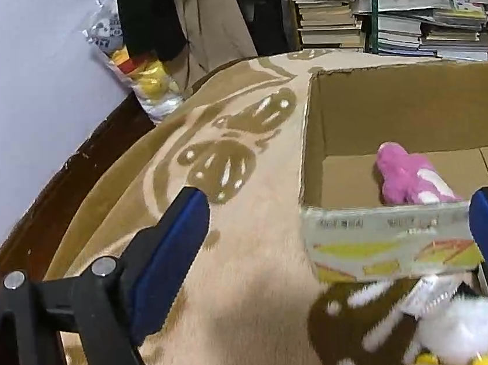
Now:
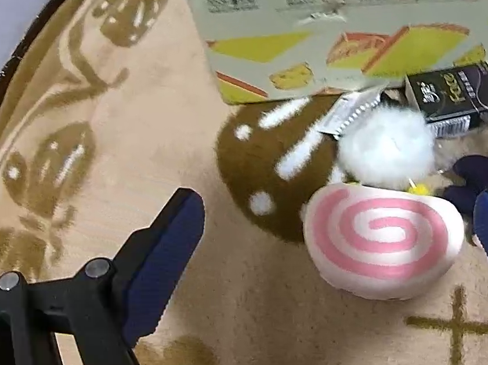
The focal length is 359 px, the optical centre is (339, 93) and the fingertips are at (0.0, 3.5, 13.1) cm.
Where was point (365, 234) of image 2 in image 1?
out of view
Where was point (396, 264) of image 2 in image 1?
out of view
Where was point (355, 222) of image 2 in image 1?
out of view
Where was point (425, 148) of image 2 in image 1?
out of view
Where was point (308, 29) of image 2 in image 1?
[403, 239]
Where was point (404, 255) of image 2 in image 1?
out of view
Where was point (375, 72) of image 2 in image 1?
[454, 262]
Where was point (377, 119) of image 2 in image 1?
[454, 309]
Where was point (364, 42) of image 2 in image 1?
[449, 244]
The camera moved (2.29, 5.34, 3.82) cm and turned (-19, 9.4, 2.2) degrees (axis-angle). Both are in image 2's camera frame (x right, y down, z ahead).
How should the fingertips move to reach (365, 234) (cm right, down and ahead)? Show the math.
In image 1: out of view, so can't triangulate
Depth ≈ 16.1 cm
Right of the camera ≈ 1.2 cm
Down from the camera ≈ 6.7 cm
Offset = (right, down, depth) - fingertips = (1.2, 6.7, 16.1) - (0.0, 3.5, 13.1) = (1.2, 3.2, 3.0) cm
Would closing now pinch that exact spot? no
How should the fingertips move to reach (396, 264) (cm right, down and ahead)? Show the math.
In image 1: out of view, so can't triangulate
Depth ≈ 15.1 cm
Right of the camera ≈ 2.6 cm
Down from the camera ≈ 7.9 cm
Offset = (right, down, depth) - fingertips = (2.6, 7.9, 15.1) - (0.0, 3.5, 13.1) = (2.6, 4.4, 2.0) cm
Would closing now pinch that exact spot? no
